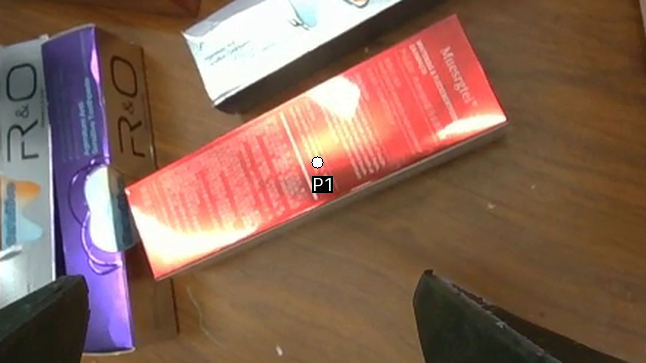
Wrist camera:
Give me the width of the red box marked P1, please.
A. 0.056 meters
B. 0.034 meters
A
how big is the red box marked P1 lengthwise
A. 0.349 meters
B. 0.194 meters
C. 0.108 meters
B
